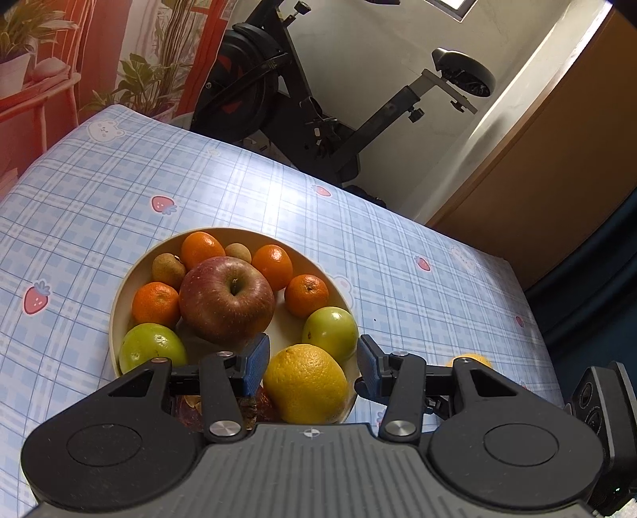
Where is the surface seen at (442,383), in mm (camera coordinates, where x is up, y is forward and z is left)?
(-39, 90, -45)

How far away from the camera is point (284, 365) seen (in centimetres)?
16.2

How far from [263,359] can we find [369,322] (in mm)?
193

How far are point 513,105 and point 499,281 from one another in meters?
0.490

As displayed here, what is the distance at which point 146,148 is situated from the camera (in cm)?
30.6

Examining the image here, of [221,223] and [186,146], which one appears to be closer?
[221,223]

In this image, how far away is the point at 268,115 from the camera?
0.993m

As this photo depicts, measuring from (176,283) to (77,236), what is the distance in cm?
11.6

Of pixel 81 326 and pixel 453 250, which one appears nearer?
pixel 81 326

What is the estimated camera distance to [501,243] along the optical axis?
0.602m

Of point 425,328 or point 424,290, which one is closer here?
point 425,328

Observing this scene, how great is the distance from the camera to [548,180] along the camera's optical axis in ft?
1.535

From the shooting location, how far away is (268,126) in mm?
1026

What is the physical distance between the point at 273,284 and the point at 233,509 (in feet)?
0.694

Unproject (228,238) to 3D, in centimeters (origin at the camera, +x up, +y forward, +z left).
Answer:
(2.8, 25.3, 7.3)

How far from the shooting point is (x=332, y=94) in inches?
43.43

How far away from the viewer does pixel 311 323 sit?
218 millimetres

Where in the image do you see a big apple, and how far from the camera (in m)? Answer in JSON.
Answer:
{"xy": [227, 298], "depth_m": 0.173}
